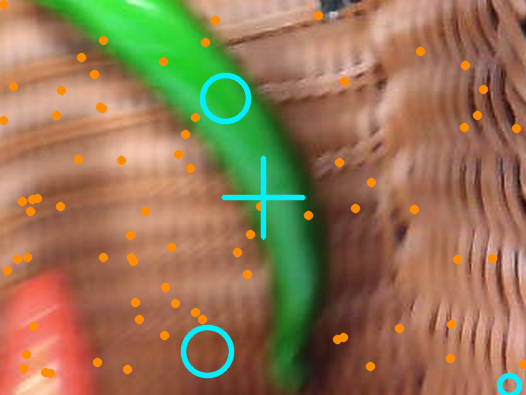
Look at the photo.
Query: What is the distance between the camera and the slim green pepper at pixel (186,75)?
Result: 19.5 cm
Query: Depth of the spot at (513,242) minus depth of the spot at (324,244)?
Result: -4.0 cm
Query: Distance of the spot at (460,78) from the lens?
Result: 19.1 cm
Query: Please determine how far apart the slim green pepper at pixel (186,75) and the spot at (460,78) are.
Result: 6.7 cm
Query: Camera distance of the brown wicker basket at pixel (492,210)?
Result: 19.0 cm
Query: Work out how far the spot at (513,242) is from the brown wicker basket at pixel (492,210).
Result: 0.9 cm
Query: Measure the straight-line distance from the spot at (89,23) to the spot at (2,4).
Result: 4.9 cm
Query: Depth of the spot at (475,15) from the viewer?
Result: 18.0 cm
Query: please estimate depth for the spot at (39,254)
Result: 23.7 cm
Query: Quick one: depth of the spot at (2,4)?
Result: 22.1 cm
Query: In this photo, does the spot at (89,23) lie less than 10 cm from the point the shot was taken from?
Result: nope
